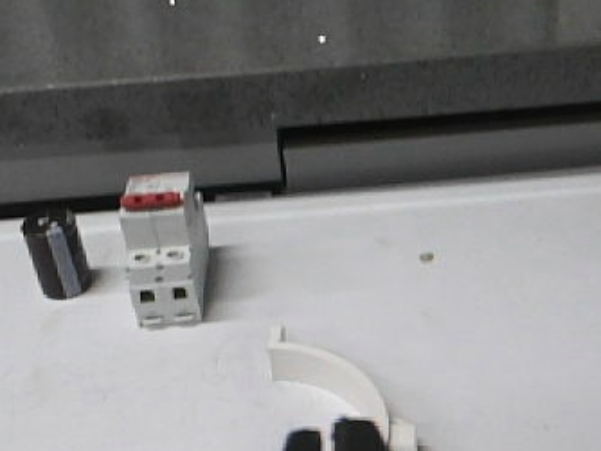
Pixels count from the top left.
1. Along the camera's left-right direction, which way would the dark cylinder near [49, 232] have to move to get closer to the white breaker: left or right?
right
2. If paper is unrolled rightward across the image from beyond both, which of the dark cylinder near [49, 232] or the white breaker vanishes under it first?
the dark cylinder
